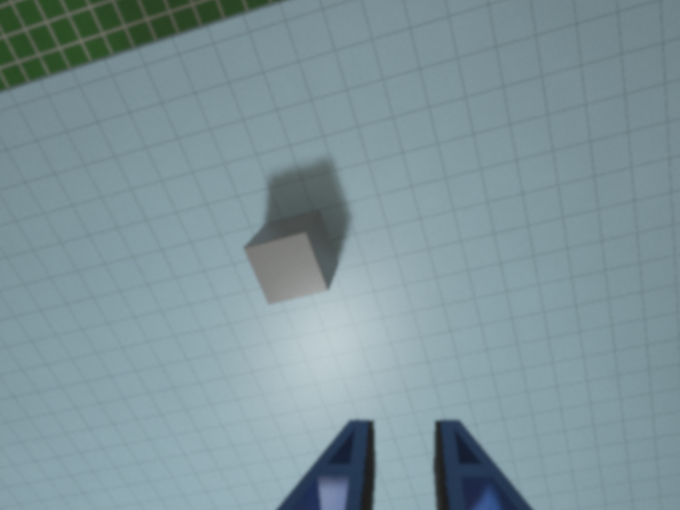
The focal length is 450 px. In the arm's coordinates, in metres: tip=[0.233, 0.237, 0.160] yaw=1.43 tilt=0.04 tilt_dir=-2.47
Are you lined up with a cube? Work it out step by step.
Cube: at (292, 257)
Spot straight below the gripper: (413, 191)
Error right in the picture ≈ -0.074 m
Error up in the picture ≈ -0.031 m
Picture right, in the arm's axes = (cos(yaw), sin(yaw)) = (cos(1.43), sin(1.43)) = (0.140, 0.990)
Picture up, in the arm's axes = (-sin(yaw), cos(yaw)) = (-0.990, 0.140)
Move = error right × picture right + error up × picture up = -0.074 × (0.140, 0.990) + (-0.031) × (-0.990, 0.140) = (0.020, -0.078) m
Target = tip + move = (0.233, 0.237) + (0.020, -0.078) = (0.253, 0.159) m
Length of the move = √(0.020² + (-0.078)²) = 0.081 m
Lined up (within 0.02 m)? 0.081 ≥ 0.02, so no
